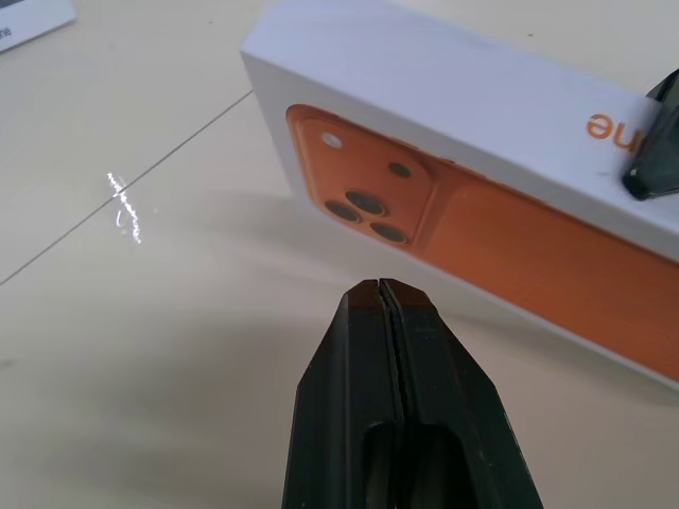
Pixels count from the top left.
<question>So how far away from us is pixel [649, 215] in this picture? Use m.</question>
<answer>0.078 m</answer>
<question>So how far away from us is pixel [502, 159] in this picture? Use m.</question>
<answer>0.082 m</answer>
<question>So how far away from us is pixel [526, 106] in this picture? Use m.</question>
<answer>0.085 m</answer>
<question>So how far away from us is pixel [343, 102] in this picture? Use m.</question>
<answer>0.092 m</answer>
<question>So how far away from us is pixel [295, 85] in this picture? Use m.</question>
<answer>0.096 m</answer>
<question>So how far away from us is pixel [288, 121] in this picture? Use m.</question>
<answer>0.111 m</answer>
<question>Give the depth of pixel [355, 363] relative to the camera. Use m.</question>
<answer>0.065 m</answer>
